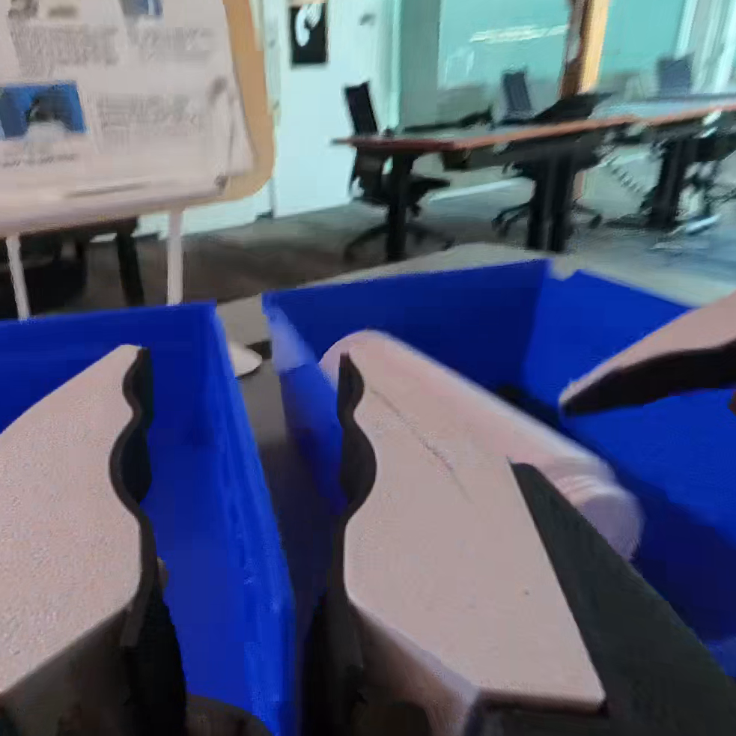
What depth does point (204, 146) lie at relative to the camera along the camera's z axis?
502 millimetres

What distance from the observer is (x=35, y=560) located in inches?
2.69

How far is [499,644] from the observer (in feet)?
0.23

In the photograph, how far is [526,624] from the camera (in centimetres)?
7.2

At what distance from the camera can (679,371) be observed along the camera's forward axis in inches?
7.46

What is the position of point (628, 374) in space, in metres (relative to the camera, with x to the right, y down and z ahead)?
(0.071, 0.003, 0.193)

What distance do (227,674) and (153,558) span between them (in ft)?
0.66

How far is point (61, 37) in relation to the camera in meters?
0.42

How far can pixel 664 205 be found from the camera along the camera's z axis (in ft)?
13.98

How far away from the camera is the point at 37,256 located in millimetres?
1712

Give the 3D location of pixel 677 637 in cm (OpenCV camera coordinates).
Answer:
(3.3, 3.0, 7.4)

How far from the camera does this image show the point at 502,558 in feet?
0.26

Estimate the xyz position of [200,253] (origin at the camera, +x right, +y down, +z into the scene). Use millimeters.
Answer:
(-1266, -836, 4295)
